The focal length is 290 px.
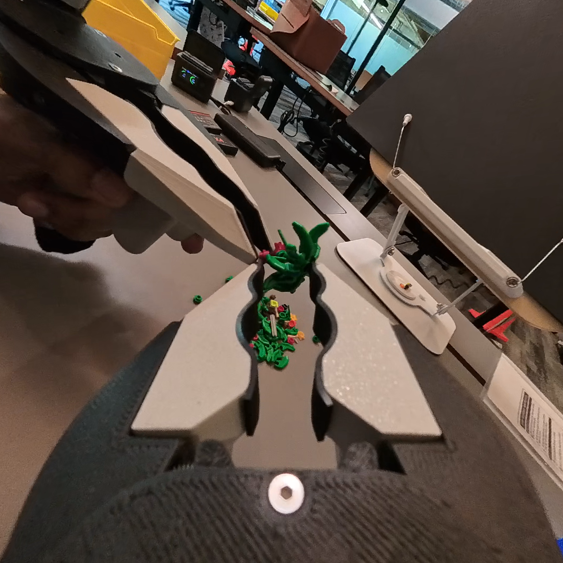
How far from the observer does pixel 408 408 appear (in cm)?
6.6

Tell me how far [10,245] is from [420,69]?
51.3 centimetres

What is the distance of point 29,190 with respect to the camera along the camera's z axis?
0.543ft

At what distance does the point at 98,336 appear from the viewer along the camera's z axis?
197 millimetres

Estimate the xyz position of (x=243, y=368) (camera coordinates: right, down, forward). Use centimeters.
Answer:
(-1.0, 2.3, 7.7)

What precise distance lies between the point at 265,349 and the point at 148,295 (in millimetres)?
106

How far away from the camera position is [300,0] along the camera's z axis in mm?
1890

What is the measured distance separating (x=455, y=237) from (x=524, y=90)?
195 millimetres

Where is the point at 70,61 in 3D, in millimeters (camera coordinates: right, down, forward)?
(-89, -93, 130)

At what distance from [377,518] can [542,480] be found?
1.524ft

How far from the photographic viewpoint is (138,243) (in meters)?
0.15

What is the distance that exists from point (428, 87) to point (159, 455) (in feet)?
1.68

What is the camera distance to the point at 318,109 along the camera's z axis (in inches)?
75.01

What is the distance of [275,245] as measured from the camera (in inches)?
5.89

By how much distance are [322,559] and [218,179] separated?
0.504 ft

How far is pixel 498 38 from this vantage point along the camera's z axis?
377 mm

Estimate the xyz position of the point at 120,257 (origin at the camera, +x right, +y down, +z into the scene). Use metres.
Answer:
(-0.134, -0.019, 0.249)

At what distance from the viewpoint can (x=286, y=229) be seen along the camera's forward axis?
0.43 meters
